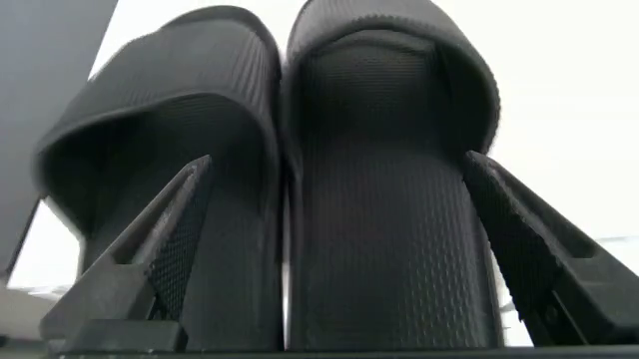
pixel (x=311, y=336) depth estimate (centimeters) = 13.1
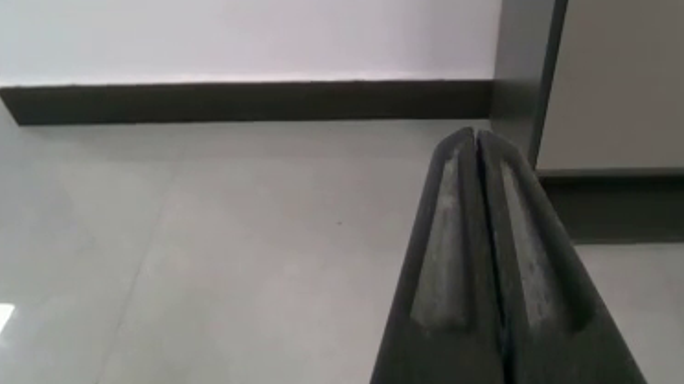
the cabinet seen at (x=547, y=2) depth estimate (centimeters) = 48.1
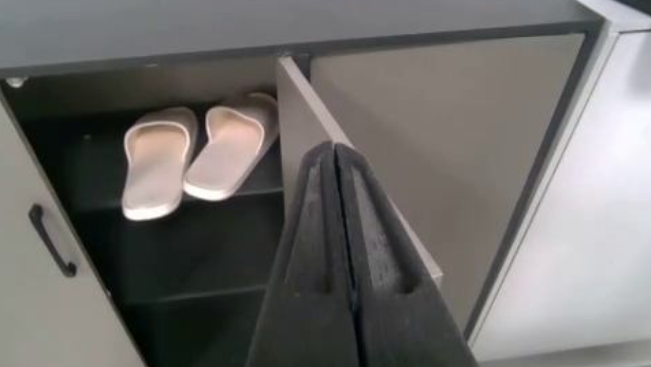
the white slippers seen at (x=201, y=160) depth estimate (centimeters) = 48.3
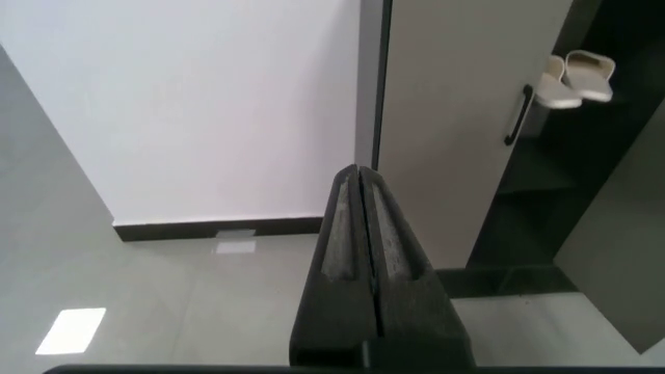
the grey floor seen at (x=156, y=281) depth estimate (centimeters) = 89.8
